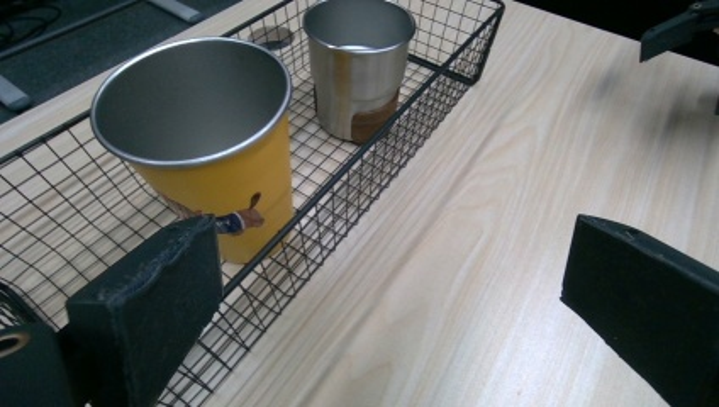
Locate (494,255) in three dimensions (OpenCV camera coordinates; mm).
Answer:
(92, 35, 246)

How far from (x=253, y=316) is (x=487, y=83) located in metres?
0.299

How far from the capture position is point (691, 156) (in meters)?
0.307

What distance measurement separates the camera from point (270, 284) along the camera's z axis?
0.225 m

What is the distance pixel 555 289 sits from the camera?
232 mm

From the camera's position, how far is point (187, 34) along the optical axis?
395 mm

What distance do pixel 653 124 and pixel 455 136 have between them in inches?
7.33

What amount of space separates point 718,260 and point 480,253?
16.3 centimetres

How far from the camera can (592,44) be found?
405 mm

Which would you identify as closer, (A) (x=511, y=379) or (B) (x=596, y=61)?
(A) (x=511, y=379)

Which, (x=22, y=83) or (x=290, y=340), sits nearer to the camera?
(x=290, y=340)

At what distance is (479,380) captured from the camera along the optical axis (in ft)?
0.654

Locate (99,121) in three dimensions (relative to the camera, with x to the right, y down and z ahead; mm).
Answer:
(-108, -34, 152)

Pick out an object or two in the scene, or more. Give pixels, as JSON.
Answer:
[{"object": "yellow cup", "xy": [211, 153]}]

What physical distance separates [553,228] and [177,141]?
0.254m

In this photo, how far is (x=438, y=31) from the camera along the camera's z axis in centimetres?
41.2

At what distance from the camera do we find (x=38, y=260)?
230 millimetres

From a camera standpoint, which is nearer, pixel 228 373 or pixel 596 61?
pixel 228 373
